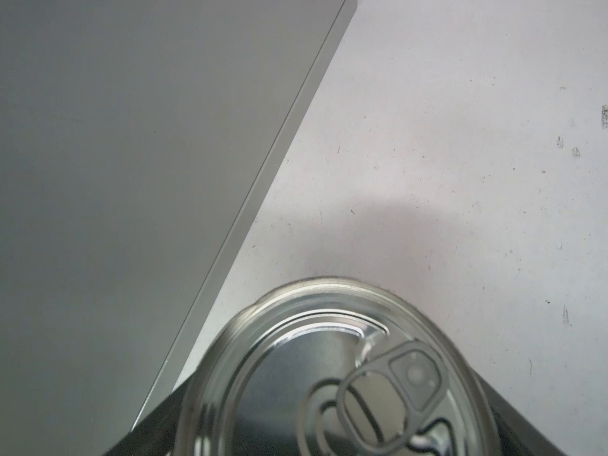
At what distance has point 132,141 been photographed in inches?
4.65

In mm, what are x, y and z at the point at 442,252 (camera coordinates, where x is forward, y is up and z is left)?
(178, -17, -103)

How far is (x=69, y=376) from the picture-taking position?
0.120m

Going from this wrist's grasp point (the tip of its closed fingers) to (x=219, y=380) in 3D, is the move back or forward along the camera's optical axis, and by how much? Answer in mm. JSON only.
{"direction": "back", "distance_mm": 18}

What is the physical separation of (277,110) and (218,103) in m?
0.066

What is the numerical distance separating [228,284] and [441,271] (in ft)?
0.529

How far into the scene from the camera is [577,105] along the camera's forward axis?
0.196 meters

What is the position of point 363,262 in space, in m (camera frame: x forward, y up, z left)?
(0.188, -0.025, -0.047)

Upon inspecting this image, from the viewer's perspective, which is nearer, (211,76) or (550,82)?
(211,76)

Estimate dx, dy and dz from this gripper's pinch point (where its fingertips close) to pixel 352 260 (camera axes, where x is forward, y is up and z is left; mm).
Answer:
(99, 32, -30)

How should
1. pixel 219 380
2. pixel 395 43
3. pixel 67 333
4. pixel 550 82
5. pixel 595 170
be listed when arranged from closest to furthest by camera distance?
1. pixel 219 380
2. pixel 67 333
3. pixel 595 170
4. pixel 550 82
5. pixel 395 43

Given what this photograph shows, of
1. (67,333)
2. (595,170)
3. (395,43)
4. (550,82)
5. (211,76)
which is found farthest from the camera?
(395,43)

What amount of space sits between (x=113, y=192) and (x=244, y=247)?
0.347 feet

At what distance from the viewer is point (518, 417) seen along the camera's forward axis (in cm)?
6.1

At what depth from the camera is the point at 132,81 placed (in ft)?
0.367

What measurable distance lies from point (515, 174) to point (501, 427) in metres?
0.193

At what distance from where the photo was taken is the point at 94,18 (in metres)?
0.097

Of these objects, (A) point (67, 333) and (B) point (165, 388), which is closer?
(A) point (67, 333)

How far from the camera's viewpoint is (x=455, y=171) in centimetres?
19.8

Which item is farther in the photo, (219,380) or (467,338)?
(467,338)

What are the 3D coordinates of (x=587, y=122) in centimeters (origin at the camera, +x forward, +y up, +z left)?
(18.9, 8.2, -23.1)

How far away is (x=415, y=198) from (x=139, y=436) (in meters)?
0.199

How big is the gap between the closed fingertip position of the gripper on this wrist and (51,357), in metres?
0.113

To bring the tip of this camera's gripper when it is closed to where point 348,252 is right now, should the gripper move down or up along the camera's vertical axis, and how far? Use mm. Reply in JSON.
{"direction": "up", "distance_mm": 38}

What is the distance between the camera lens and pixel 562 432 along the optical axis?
0.128 meters

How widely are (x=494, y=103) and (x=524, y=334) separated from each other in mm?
180

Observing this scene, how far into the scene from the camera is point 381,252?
0.187 metres
